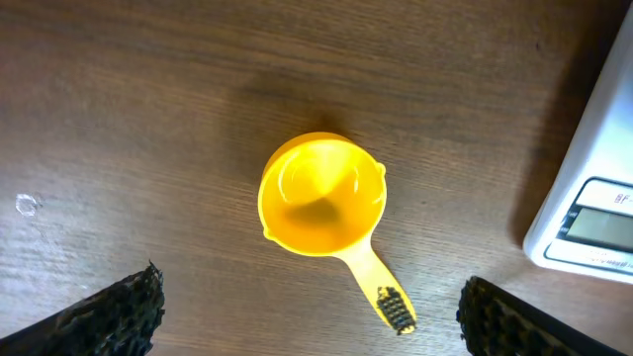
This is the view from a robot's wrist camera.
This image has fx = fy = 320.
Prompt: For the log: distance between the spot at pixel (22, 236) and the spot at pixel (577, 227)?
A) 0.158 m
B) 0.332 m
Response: B) 0.332 m

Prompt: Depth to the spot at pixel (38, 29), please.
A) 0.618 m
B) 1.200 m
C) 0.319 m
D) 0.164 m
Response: D) 0.164 m

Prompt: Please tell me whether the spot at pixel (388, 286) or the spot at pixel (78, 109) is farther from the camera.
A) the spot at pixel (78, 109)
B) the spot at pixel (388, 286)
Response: B) the spot at pixel (388, 286)

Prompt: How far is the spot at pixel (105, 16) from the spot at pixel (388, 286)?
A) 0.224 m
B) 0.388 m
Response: A) 0.224 m

